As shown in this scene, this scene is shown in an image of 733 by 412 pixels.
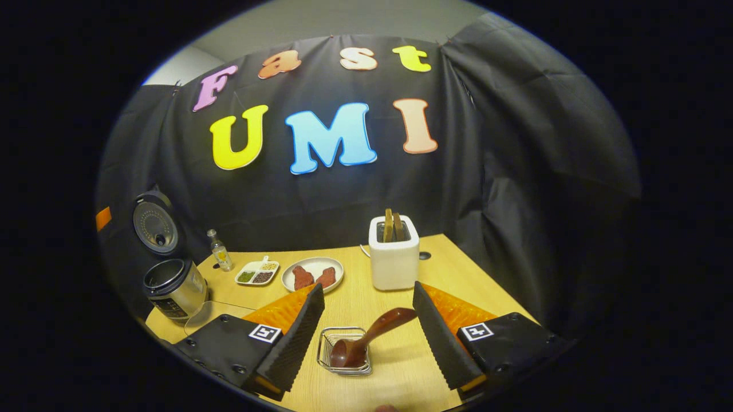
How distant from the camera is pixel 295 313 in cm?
8.8

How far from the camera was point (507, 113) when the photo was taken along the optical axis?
1.572 feet

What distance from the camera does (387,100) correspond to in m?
0.70

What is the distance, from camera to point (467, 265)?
19.00 inches

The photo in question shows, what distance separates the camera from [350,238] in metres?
0.82

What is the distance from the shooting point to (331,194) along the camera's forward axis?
2.523 ft

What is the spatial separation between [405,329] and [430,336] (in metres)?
0.29

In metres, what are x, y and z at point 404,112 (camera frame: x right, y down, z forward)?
(0.162, -0.505, 0.714)

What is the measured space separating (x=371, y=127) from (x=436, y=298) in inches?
30.50

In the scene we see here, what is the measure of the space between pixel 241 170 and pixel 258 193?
155 mm

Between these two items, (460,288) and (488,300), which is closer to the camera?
(488,300)

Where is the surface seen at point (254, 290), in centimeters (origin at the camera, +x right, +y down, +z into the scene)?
(-36.9, 29.8, 45.0)

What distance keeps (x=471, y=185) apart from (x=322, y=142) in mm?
708

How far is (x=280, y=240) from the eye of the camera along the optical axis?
788 mm

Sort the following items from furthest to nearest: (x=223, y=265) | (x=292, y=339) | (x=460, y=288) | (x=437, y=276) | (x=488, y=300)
(x=223, y=265)
(x=437, y=276)
(x=460, y=288)
(x=488, y=300)
(x=292, y=339)

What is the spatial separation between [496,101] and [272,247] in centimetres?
129.9

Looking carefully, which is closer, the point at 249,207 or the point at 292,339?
the point at 292,339

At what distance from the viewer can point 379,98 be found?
692 millimetres

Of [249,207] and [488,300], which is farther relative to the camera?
[249,207]

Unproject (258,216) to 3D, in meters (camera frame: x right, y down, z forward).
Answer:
(-0.517, 0.036, 0.748)

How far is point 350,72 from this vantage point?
0.64 meters

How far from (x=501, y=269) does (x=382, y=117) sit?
0.96 metres

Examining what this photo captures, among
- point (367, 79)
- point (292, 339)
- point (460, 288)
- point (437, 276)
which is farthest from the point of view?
point (367, 79)
